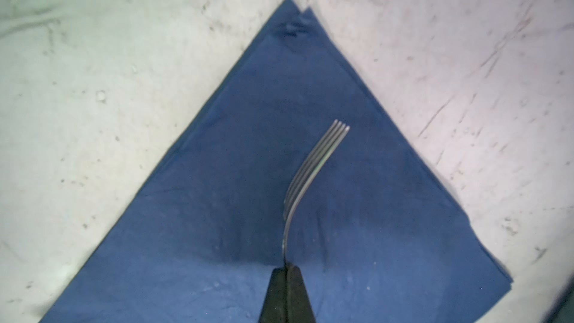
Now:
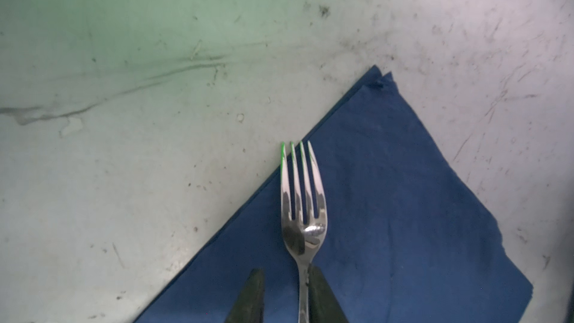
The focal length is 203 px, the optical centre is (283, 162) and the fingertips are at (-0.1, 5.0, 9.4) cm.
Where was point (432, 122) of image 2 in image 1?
[388, 83]
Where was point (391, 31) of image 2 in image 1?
out of view
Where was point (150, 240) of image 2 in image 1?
[39, 237]
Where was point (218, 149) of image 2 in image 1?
[84, 138]
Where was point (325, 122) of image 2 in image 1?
[221, 94]
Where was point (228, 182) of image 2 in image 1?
[107, 176]
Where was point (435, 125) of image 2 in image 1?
[393, 88]
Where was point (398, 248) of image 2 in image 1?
[331, 243]
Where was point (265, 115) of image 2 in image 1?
[134, 90]
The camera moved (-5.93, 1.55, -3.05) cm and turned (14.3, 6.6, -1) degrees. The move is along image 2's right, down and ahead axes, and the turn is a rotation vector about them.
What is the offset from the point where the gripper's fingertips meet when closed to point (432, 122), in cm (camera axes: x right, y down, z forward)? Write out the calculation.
Same point in image 1: (388, 83)
Lens distortion: small
With the camera's turn undone = (388, 83) rotated by (-14.3, -6.6, 1) degrees = (356, 141)
Disparity in x = 356 − 432 = -76 px
Pixels from centre = 356 − 283 = 73 px
Depth = (focal length × move right − pixels from centre × move ahead) ÷ disparity = (203 × (-5.93) − 73 × (-3.05)) ÷ (-76) = (-1203.79 − (-222.65)) ÷ (-76) = -981.14 ÷ (-76) = 12.9 cm
Right of the camera = (x − centre x) × depth ÷ focal length = (432 − 283) × 12.9 ÷ 203 = 9.5 cm
Down from the camera = (y − centre y) × depth ÷ focal length = (122 − 162) × 12.9 ÷ 203 = -2.5 cm
From the fingertips = (right, down, depth) − fingertips = (9.5, -2.5, 12.9) − (-0.1, 5.0, 9.4) = (9.6, -7.5, 3.5) cm
Between the fingers? no
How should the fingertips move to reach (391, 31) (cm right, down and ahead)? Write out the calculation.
Same point in image 1: out of view, so can't triangulate
Estimated depth ≈ 12.1 cm
Right of the camera ≈ 6.5 cm
Down from the camera ≈ -7.4 cm
From the fingertips = (right, down, depth) − fingertips = (6.5, -7.4, 12.1) − (-0.1, 5.0, 9.4) = (6.6, -12.4, 2.7) cm
Between the fingers? no
